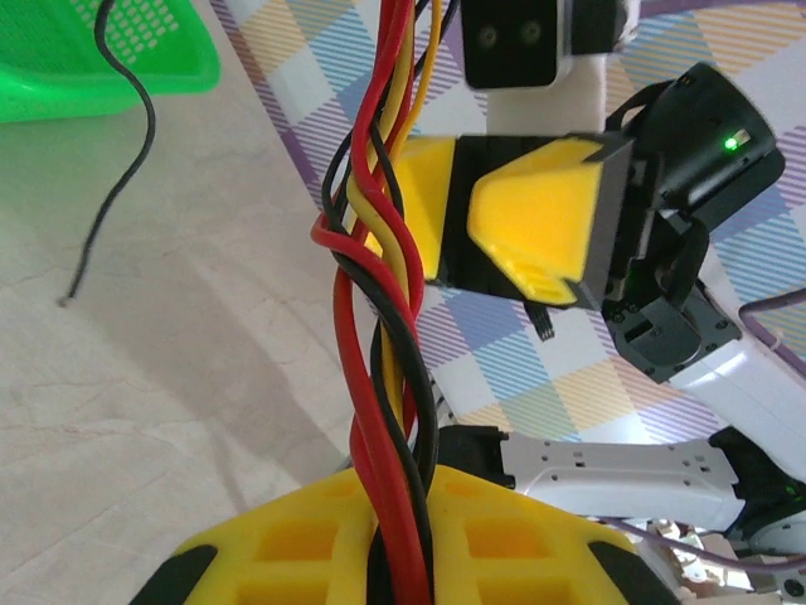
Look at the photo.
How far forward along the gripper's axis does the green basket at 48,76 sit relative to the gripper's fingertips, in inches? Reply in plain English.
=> Projected onto the approach axis, the distance from the fingertips to the green basket at 48,76 comes to 8.7in.
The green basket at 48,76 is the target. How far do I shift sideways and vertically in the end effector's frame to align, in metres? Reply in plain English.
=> The sideways and vertical offset from the gripper's axis to the green basket at 48,76 is 0.186m left and 0.067m up.
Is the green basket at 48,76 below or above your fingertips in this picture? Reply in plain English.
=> In the picture, the green basket at 48,76 is above the fingertips.
